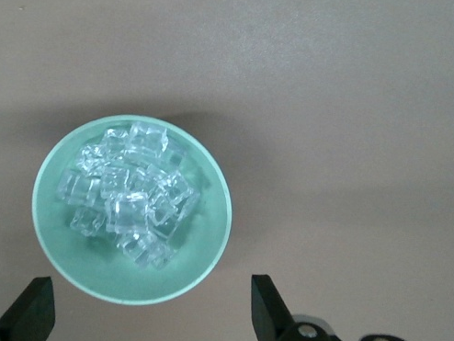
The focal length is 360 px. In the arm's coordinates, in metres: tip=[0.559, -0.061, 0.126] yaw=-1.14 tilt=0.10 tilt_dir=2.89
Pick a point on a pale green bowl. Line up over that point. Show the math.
Pale green bowl: pixel (91, 263)
Going straight down, the gripper lands at: (168, 210)
Offset right in the picture ~ -0.058 m
Offset up in the picture ~ -0.040 m
Picture right, in the arm's axes = (cos(yaw), sin(yaw)) = (cos(-1.14), sin(-1.14)) = (0.418, -0.909)
Picture up, in the arm's axes = (-sin(yaw), cos(yaw)) = (0.909, 0.418)
Move = offset right * picture right + offset up * picture up = -0.058 * (0.418, -0.909) + (-0.040) * (0.909, 0.418) = (-0.061, 0.036) m
Target = tip + move = (0.559, -0.061) + (-0.061, 0.036) = (0.498, -0.025) m
Length of the move = sqrt((-0.061)**2 + 0.036**2) = 0.071 m
Already lined up (within 0.02 m)? 0.071 >= 0.02, so no
